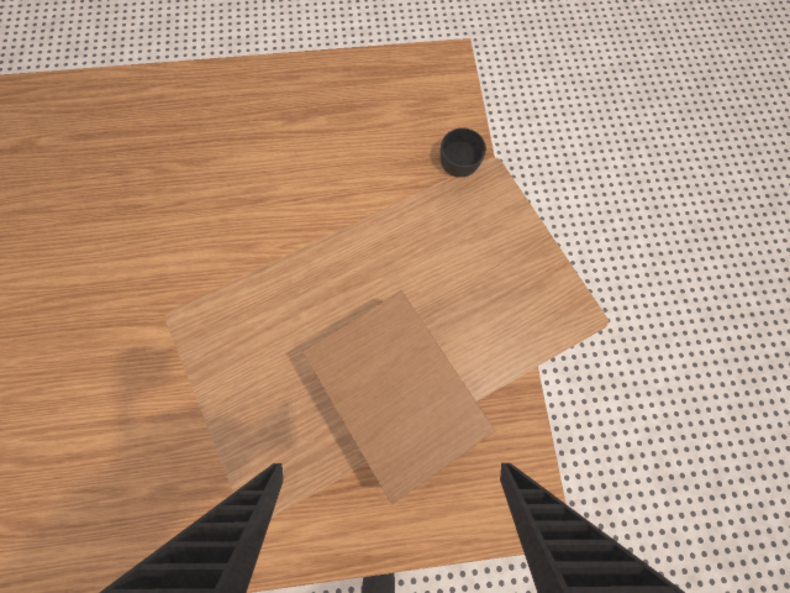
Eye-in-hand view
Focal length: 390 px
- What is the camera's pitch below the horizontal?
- 75 degrees.
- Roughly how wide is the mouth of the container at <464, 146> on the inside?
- 57 millimetres.
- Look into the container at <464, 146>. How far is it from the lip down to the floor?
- 24 millimetres.
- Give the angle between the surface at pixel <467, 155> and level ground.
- 0 degrees.
